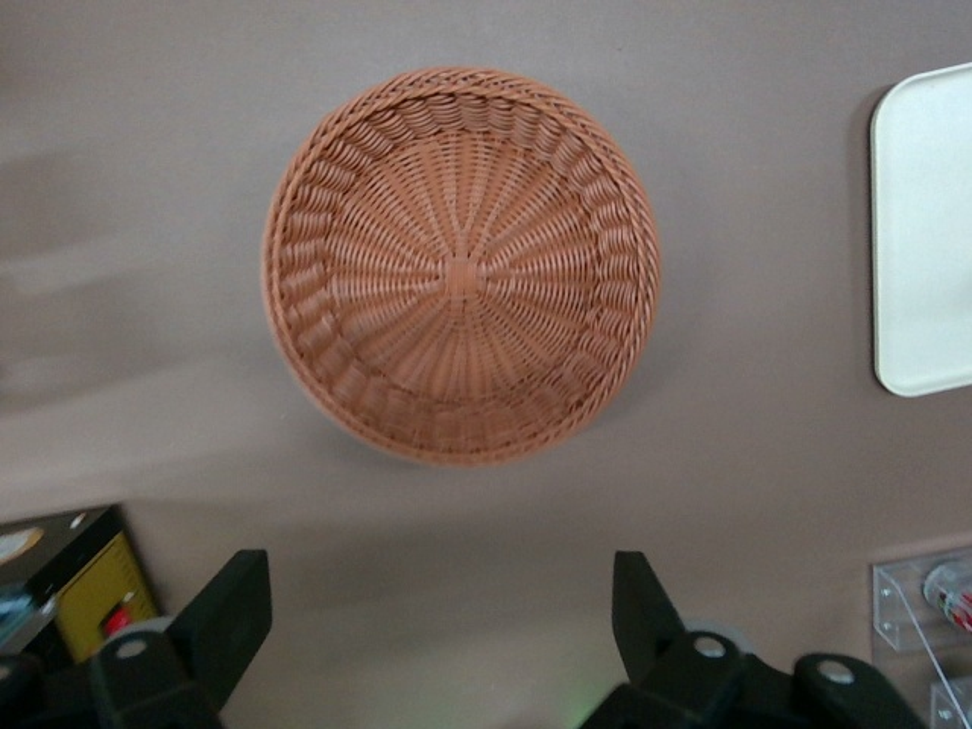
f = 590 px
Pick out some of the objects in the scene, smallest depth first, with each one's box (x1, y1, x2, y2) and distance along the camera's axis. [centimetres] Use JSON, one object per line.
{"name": "black and yellow box", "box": [0, 506, 158, 670], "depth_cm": 45.5}
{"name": "white rectangular tray", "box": [872, 64, 972, 396], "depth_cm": 46.4}
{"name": "round wicker basket", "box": [263, 68, 659, 465], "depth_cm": 47.3}
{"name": "clear acrylic holder", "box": [872, 548, 972, 729], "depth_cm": 60.6}

